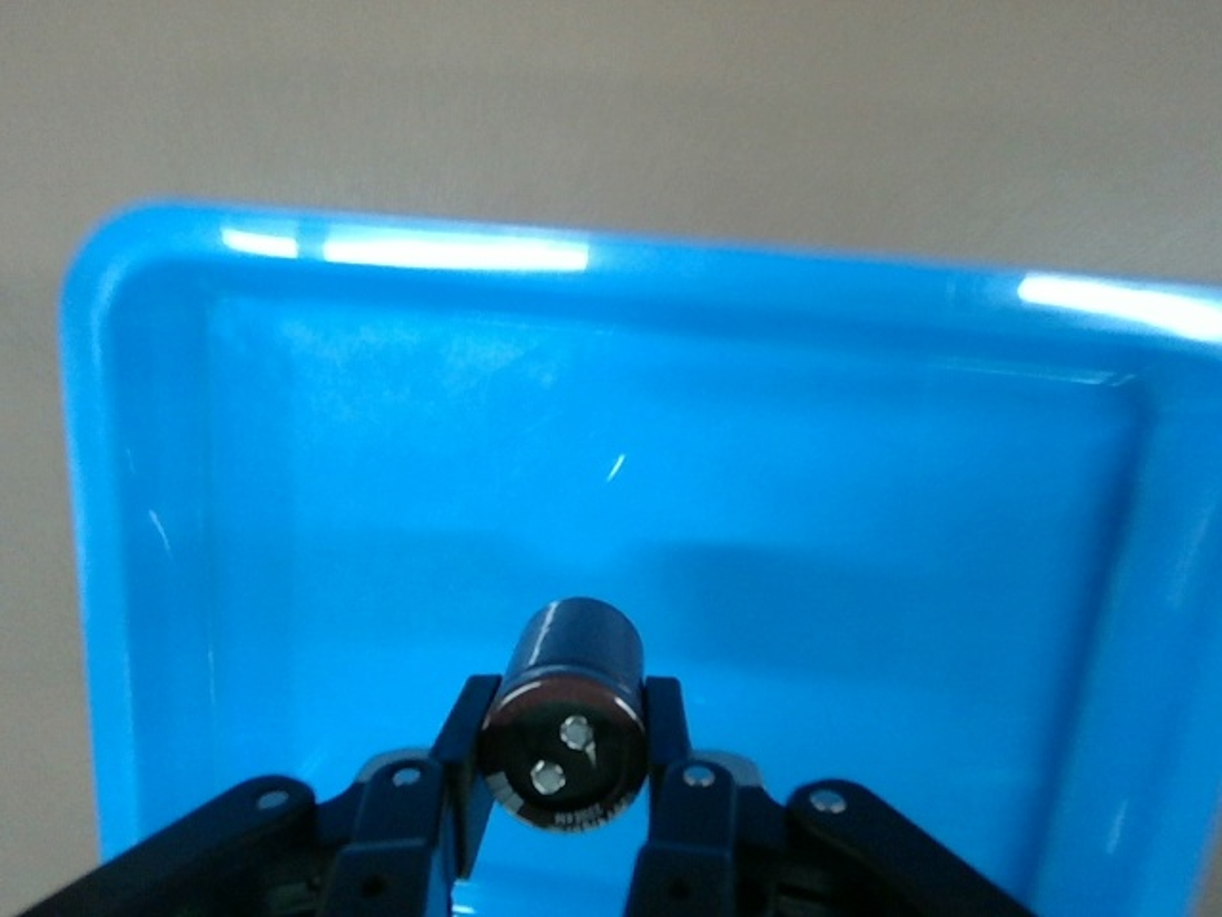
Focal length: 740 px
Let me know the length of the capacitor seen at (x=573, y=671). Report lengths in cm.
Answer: Roughly 4.7 cm
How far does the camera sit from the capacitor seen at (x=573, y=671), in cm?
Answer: Roughly 13.3 cm
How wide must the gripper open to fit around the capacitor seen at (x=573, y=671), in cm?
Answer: Roughly 2.8 cm
